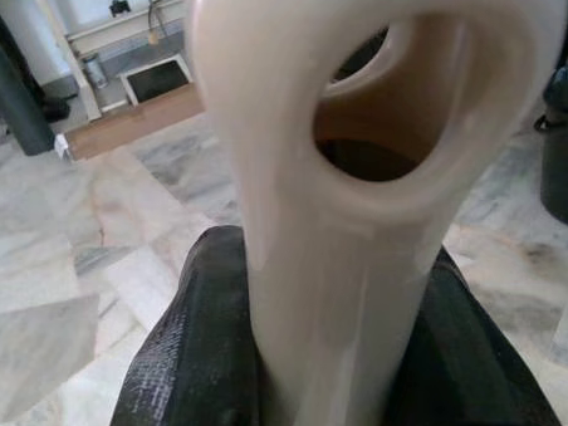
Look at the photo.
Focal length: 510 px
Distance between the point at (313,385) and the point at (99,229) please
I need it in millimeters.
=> Approximately 1392 millimeters.
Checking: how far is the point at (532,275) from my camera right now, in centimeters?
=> Approximately 99.8 centimeters.
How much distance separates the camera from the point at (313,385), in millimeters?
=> Approximately 63 millimeters.
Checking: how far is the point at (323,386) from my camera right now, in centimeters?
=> Approximately 6.3 centimeters.
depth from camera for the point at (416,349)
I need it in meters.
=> Approximately 0.069 meters.
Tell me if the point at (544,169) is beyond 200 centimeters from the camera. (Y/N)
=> N.
